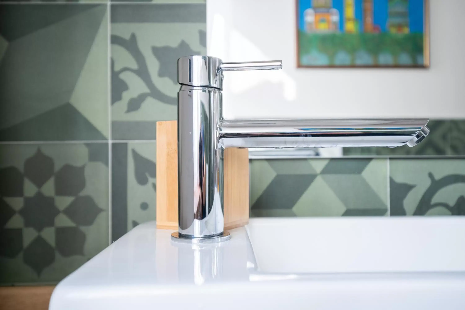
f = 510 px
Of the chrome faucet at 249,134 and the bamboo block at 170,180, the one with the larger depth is the bamboo block.
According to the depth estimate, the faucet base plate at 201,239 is 44.0 centimetres from the camera.
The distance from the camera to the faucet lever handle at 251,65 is 44.6 centimetres.
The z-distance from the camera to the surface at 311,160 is 69.5 centimetres.
